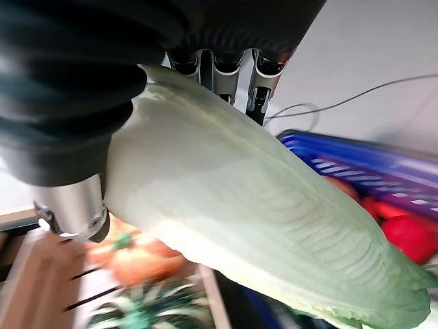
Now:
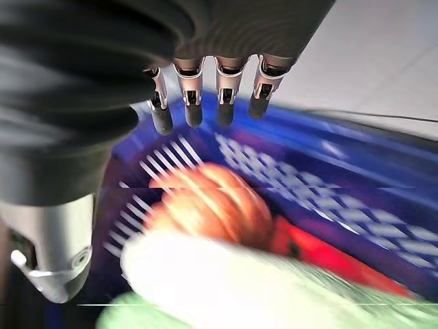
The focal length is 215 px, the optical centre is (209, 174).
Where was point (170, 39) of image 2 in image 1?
on the gripper
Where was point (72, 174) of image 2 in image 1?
on the gripper
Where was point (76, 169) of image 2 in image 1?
on the gripper
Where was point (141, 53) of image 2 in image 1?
on the gripper
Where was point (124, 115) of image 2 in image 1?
on the gripper
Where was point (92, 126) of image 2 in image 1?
on the gripper
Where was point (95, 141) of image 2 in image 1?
on the gripper
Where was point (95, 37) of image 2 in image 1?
on the gripper
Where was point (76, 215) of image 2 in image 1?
on the gripper
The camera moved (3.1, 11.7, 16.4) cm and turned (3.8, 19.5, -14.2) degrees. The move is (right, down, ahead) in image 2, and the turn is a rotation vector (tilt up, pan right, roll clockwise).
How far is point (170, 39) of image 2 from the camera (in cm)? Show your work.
Same point in image 1: it moves with the camera, so can't triangulate
Depth by eye ≈ 6.2 cm
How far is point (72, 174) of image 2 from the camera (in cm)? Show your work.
Same point in image 1: it moves with the camera, so can't triangulate
Depth by eye ≈ 6.4 cm
